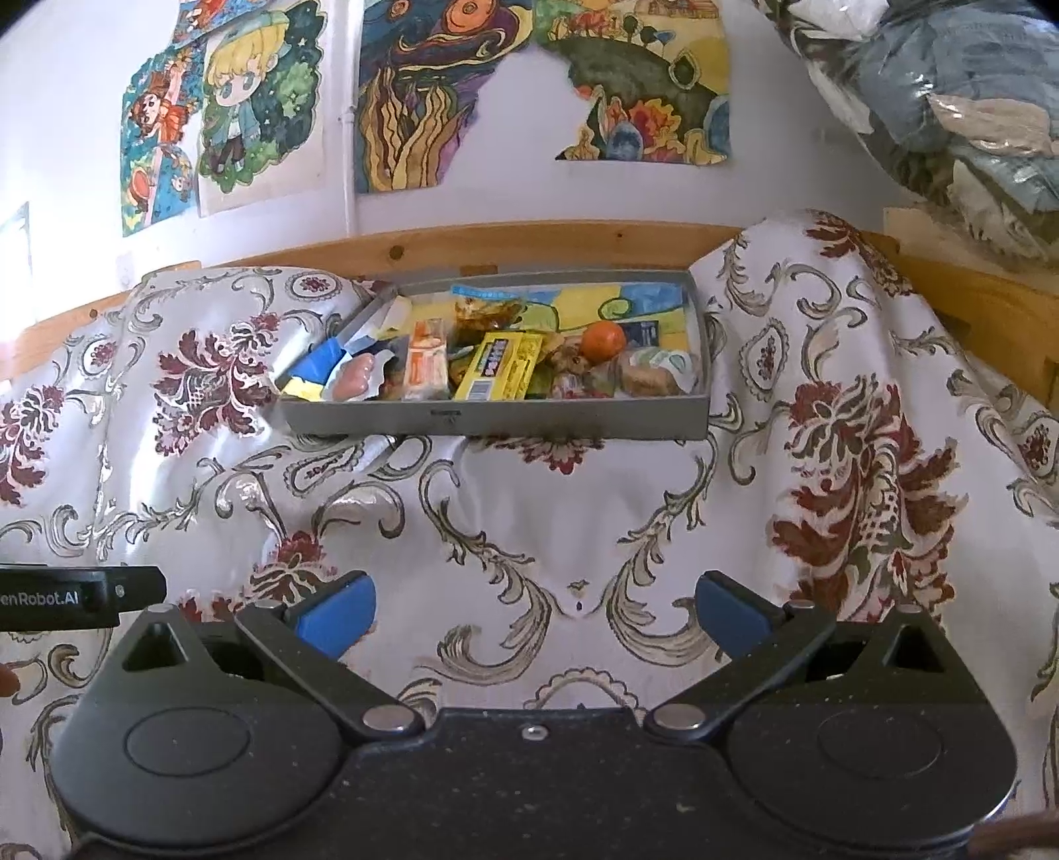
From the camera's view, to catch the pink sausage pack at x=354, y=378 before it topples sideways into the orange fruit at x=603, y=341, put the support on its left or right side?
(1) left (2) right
(2) right
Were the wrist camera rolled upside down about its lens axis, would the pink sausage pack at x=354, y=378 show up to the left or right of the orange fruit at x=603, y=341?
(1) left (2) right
(2) right
